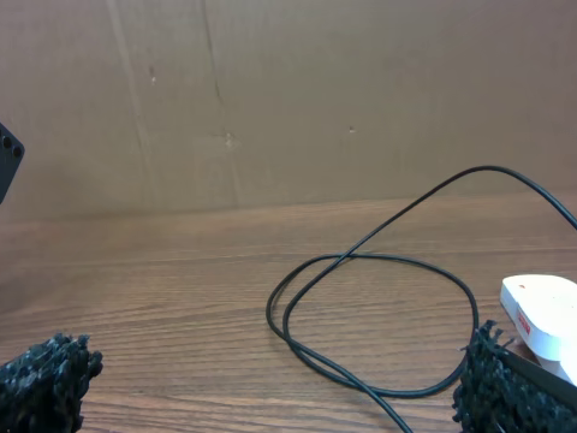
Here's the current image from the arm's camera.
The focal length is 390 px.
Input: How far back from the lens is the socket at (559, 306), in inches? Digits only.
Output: 11.2
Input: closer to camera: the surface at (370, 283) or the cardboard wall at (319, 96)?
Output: surface at (370, 283)
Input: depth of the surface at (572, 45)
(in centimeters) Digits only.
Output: 51.2
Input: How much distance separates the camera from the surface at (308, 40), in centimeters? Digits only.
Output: 54.6
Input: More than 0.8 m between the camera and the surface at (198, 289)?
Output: no
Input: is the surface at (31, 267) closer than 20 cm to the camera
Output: no
